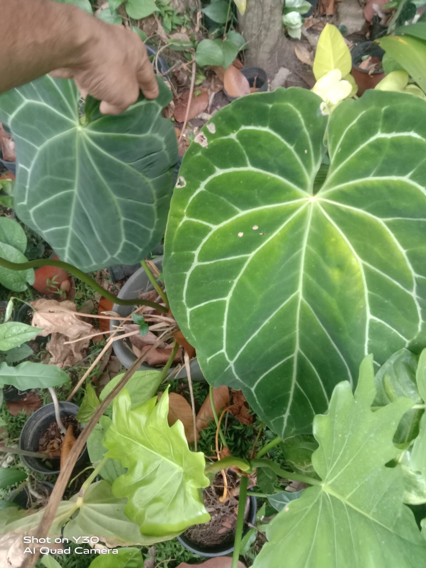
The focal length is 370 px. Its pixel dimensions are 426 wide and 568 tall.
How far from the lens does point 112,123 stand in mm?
720

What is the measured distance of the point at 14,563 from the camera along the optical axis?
52 centimetres

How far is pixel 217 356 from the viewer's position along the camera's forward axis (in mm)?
666

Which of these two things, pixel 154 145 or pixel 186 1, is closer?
pixel 154 145

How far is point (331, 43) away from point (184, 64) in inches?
27.3

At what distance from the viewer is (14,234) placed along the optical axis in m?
1.19

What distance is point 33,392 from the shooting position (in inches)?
53.1

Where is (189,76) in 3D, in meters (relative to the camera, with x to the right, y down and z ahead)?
(-0.10, -0.89, 1.60)

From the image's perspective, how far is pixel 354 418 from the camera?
0.49 meters

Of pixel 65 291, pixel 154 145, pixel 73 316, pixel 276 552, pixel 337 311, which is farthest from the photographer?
pixel 65 291

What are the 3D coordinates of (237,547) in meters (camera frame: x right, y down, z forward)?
(0.05, 0.50, 0.71)

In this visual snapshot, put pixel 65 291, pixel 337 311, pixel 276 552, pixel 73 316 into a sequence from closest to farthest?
1. pixel 276 552
2. pixel 337 311
3. pixel 73 316
4. pixel 65 291

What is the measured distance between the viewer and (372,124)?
19.4 inches

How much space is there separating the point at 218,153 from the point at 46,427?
3.62 feet

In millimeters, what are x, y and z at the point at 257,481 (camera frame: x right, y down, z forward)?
(99, 440, 828)

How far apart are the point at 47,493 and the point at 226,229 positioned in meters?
1.13

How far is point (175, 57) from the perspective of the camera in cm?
156

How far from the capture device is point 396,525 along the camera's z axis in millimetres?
482

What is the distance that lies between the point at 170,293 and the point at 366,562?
0.46 m

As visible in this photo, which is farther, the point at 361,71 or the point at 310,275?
the point at 361,71

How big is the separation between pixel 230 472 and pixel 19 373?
24.8 inches

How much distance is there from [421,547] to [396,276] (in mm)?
352

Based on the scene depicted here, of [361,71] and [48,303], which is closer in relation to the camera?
[48,303]
